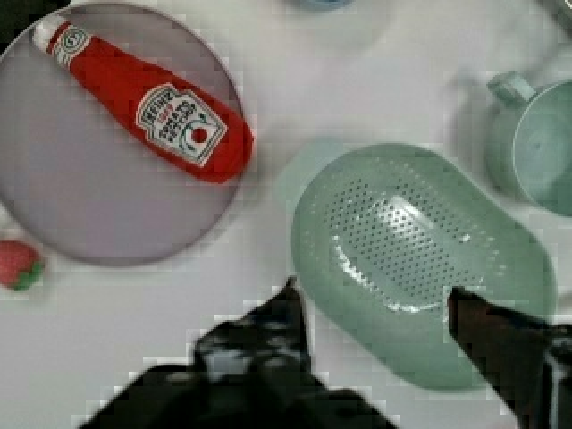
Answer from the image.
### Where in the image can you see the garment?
not in frame

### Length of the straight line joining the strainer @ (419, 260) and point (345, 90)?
18.4 cm

